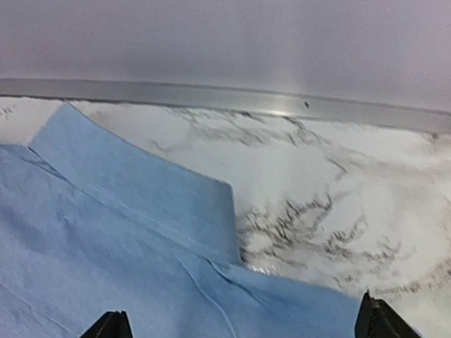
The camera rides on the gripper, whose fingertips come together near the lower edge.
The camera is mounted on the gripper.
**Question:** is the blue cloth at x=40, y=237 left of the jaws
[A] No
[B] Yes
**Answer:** [B] Yes

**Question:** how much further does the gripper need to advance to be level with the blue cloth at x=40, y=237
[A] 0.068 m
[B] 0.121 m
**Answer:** [B] 0.121 m

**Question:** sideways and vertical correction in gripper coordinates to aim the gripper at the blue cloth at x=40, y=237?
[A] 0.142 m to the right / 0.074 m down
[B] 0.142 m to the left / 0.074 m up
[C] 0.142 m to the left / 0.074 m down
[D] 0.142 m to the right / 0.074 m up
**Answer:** [C] 0.142 m to the left / 0.074 m down

